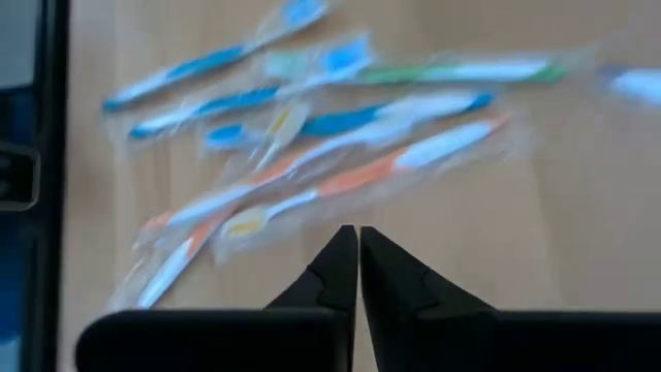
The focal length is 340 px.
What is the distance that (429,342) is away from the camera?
0.055m

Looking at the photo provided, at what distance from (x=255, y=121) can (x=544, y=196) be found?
18.7 centimetres

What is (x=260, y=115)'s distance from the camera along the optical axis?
23.3cm

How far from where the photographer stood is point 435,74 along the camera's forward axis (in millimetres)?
209

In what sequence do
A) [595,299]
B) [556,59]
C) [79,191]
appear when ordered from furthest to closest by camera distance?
[79,191] → [556,59] → [595,299]

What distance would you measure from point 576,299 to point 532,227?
4.3 cm

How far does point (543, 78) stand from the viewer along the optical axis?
0.657 ft

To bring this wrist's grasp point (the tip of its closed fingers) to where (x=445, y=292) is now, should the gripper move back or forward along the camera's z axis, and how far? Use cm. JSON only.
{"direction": "back", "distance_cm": 4.4}

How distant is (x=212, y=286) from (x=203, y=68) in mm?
154

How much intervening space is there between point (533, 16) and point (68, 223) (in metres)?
0.353

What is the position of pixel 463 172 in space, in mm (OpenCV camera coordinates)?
(81, -8, 201)

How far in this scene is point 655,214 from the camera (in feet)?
0.586

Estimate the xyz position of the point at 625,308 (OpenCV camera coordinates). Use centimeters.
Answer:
(15.6, 6.5, 17.5)

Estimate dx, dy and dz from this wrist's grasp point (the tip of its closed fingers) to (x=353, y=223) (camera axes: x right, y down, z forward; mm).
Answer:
(5, 6, 100)

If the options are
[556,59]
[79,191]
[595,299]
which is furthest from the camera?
[79,191]

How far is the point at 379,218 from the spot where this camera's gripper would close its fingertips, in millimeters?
99

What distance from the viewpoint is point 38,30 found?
28.1 cm

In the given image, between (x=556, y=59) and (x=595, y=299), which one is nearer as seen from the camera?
(x=595, y=299)

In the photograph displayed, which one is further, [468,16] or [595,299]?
[468,16]

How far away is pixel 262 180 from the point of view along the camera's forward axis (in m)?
0.225

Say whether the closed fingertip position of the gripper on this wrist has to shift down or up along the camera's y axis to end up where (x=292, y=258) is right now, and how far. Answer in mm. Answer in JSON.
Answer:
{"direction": "down", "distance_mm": 29}

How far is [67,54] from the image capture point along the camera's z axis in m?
0.277

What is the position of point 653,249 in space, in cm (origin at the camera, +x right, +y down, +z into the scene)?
(17.2, 3.5, 17.6)

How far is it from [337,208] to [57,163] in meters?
0.224

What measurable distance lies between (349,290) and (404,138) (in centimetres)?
15.9

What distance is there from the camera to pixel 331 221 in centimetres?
21.2

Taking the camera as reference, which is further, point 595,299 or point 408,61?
point 408,61
